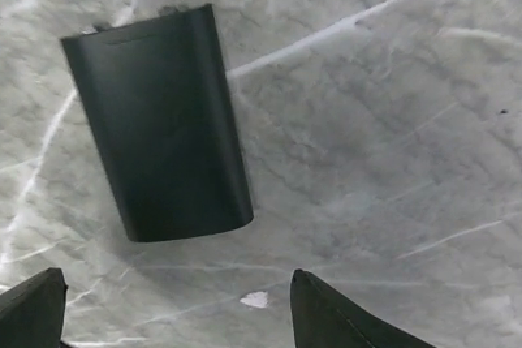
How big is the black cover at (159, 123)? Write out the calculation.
Real size ≈ 6.1 cm
Edges: (136, 24), (186, 237)
Size in pixels = √((186 - 136)² + (237 - 24)²) = 219 px
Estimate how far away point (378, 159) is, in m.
0.143
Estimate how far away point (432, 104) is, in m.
0.132
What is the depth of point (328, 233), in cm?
16.0
